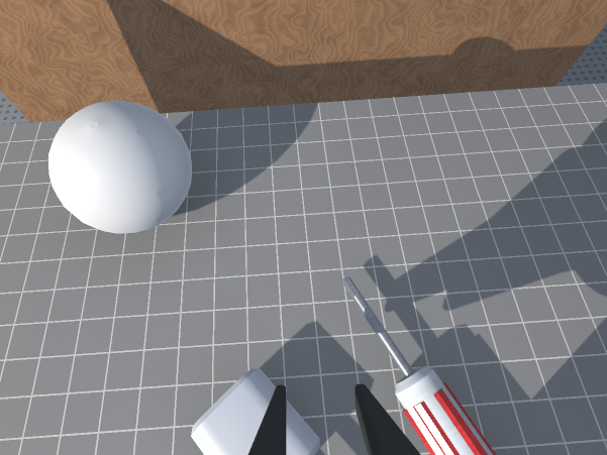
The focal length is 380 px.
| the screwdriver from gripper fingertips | 4.9 cm. |
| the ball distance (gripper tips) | 12.6 cm. |
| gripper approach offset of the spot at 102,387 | 3.7 cm. |
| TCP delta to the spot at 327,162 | Right: 1.2 cm, then up: 9.5 cm, then forward: 10.1 cm. |
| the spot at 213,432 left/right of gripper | Left. |
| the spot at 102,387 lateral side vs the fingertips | Left. |
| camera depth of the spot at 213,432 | 15.1 cm. |
